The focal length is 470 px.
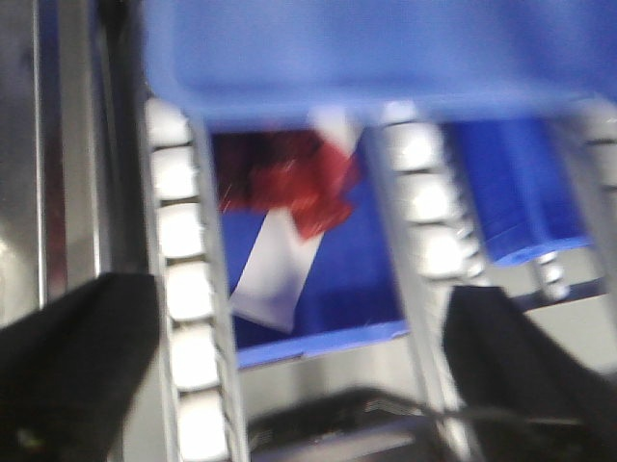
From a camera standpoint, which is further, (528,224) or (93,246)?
(528,224)

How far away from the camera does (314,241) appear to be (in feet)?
2.695

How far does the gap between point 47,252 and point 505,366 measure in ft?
0.842

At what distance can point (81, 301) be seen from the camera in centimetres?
10.0

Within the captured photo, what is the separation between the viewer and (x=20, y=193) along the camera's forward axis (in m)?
0.280

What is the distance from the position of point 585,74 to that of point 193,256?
0.929ft

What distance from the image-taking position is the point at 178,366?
270 millimetres

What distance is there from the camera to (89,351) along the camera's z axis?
0.092 metres

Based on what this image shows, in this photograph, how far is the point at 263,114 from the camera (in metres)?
0.281

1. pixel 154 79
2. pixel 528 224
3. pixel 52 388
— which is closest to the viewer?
pixel 52 388

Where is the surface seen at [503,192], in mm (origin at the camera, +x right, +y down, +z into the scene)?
(334, -29, 770)

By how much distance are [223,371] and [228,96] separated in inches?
6.22

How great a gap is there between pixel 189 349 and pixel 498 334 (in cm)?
20.9

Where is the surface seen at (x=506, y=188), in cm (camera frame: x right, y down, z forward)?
(33.3, -3.4, 75.6)

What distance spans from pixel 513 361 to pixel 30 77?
1.030 ft

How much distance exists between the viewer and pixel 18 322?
0.293 ft

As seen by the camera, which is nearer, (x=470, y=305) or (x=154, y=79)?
(x=470, y=305)

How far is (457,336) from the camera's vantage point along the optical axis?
112mm

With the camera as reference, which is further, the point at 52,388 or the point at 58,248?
the point at 58,248

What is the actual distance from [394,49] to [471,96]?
5.9 cm

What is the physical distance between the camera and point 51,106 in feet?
0.979

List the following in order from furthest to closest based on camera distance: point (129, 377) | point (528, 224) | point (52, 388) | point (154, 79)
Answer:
point (528, 224), point (154, 79), point (129, 377), point (52, 388)

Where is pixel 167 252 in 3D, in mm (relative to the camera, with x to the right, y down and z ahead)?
(-78, 26, 289)
